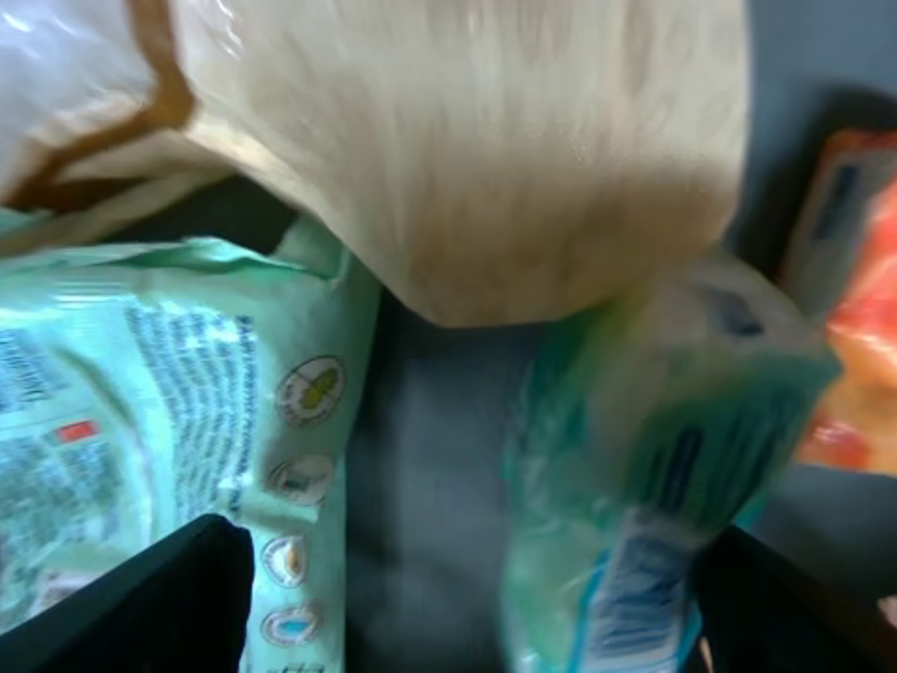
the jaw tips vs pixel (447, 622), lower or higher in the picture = higher
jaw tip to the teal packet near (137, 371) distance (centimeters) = 6
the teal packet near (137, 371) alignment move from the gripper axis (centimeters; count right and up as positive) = (-5, 3)
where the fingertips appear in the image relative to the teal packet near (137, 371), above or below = below
